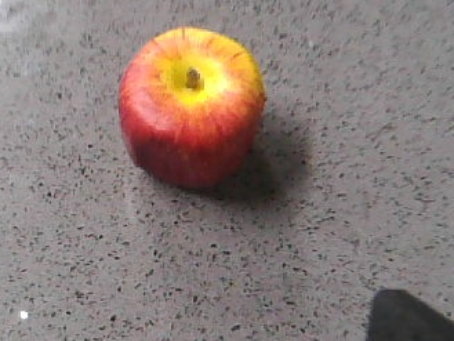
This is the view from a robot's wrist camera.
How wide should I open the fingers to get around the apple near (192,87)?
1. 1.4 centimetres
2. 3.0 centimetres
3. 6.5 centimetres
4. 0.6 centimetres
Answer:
3
